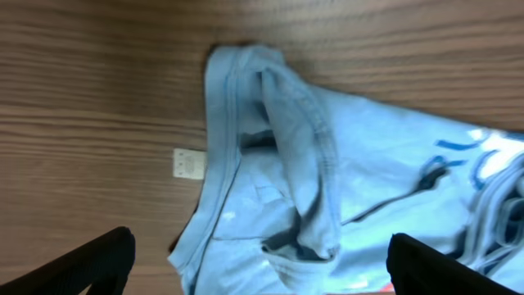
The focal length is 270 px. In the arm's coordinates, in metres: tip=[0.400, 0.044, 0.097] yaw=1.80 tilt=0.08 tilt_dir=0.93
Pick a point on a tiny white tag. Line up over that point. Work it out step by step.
Tiny white tag: at (190, 160)
Going straight down, the gripper lands at: (254, 125)
Error right in the picture ≈ -0.048 m
Error up in the picture ≈ -0.031 m
Picture right, in the arm's axes = (cos(yaw), sin(yaw)) = (cos(1.80), sin(1.80)) = (-0.227, 0.974)
Picture up, in the arm's axes = (-sin(yaw), cos(yaw)) = (-0.974, -0.227)
Move = error right × picture right + error up × picture up = -0.048 × (-0.227, 0.974) + (-0.031) × (-0.974, -0.227) = (0.041, -0.040) m
Target = tip + move = (0.400, 0.044) + (0.041, -0.040) = (0.441, 0.004) m
Length of the move = √(0.041² + (-0.040)²) = 0.057 m
Lined up already (within 0.02 m)? 0.057 ≥ 0.02, so no
